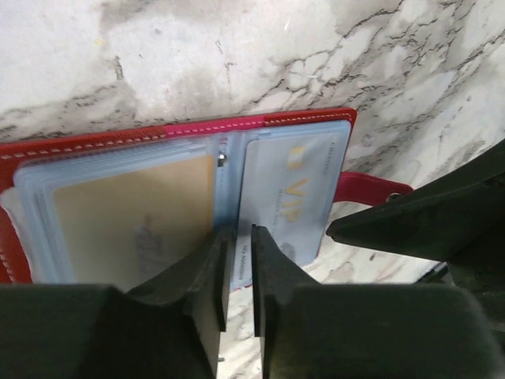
[request] In this picture, the tan-gold card seen at 130,224 is left of the gripper or right?
[reply] Left.
[request] How much distance separates the camera from the tan-gold card seen at 130,224? I need it in centimeters.
[reply] Roughly 10.7cm.
